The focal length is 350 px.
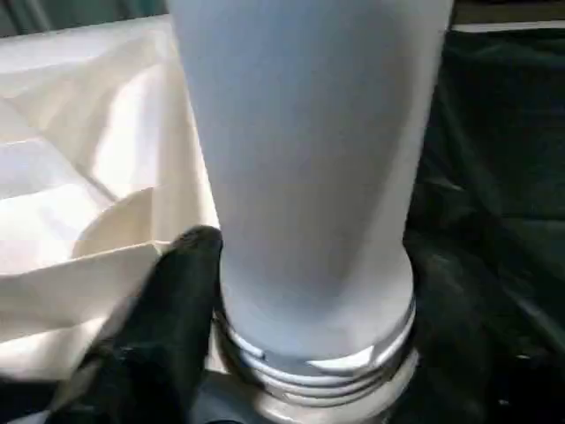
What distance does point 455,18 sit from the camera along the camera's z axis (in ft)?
2.882

